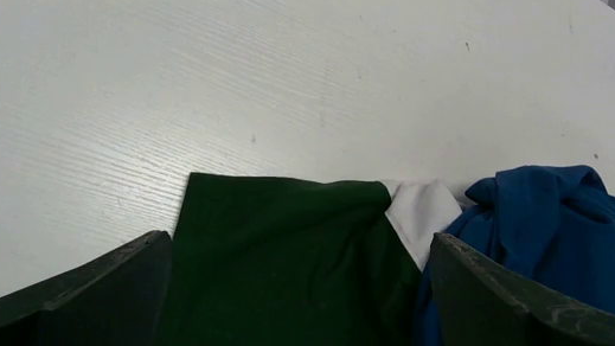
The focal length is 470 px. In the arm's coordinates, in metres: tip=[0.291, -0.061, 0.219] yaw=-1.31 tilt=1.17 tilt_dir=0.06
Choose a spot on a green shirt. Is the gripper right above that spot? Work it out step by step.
Green shirt: pixel (282, 294)
Where the gripper would land: (186, 275)
Gap right in the image: about 0.072 m
Gap up in the image: about -0.012 m
Image right, in the arm's axes = (cos(yaw), sin(yaw)) = (cos(-1.31), sin(-1.31)) = (0.258, -0.966)
Image up, in the arm's axes = (-sin(yaw), cos(yaw)) = (0.966, 0.258)
Move = gap right * image right + gap up * image up = 0.072 * (0.258, -0.966) + (-0.012) * (0.966, 0.258) = (0.007, -0.073) m
New position = tip + move = (0.291, -0.061) + (0.007, -0.073) = (0.298, -0.134) m
Length of the move = sqrt(0.007^2 + (-0.073)^2) = 0.073 m
Lined up (within 0.02 m)? 0.073 >= 0.02, so no
